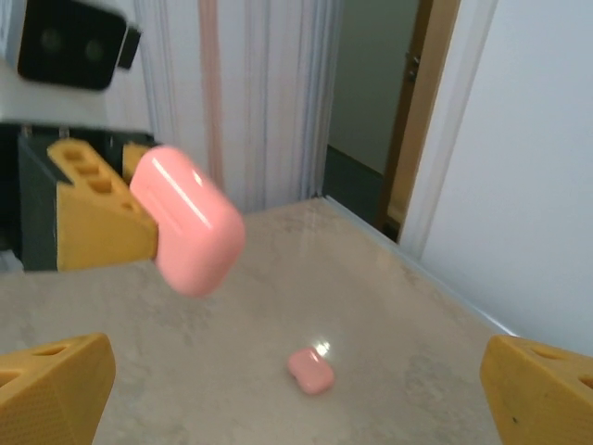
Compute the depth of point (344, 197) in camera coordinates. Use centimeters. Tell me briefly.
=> The estimated depth of point (344, 197) from the camera is 271.7 cm.
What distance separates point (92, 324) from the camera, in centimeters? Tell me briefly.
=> Point (92, 324) lies at roughly 51.5 cm from the camera.
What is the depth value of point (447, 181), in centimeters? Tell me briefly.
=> The depth of point (447, 181) is 69.1 cm.
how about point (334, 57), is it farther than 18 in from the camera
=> yes
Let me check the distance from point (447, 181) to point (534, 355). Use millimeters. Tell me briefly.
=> The distance of point (447, 181) from point (534, 355) is about 665 mm.
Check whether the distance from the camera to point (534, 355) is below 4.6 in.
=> yes
